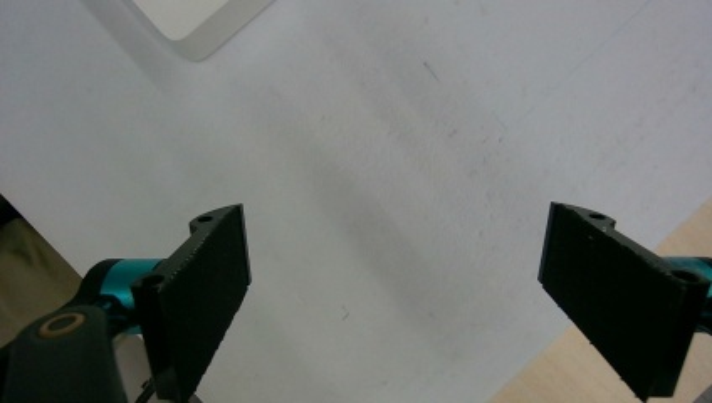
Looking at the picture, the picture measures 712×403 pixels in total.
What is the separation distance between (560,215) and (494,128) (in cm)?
14.1

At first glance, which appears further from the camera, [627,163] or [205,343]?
[627,163]

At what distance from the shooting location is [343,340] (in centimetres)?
22.1

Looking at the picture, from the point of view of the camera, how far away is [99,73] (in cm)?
20.9

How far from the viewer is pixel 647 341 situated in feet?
0.22

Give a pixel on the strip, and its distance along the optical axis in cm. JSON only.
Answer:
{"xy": [198, 26], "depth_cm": 18.6}

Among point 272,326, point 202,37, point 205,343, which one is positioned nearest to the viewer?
point 205,343

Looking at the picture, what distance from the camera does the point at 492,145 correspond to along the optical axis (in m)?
0.22

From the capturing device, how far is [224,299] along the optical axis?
87 mm

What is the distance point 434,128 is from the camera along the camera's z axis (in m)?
0.22

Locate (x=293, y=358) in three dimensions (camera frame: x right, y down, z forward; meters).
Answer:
(-0.038, 0.095, 0.219)

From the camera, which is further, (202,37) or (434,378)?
(434,378)

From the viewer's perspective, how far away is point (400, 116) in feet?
0.72

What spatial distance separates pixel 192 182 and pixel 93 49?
0.309 ft

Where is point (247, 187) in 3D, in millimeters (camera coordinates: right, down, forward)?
(-63, -8, 215)

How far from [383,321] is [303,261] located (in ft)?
0.20

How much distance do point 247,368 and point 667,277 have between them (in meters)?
0.21

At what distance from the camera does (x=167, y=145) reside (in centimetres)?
21.2
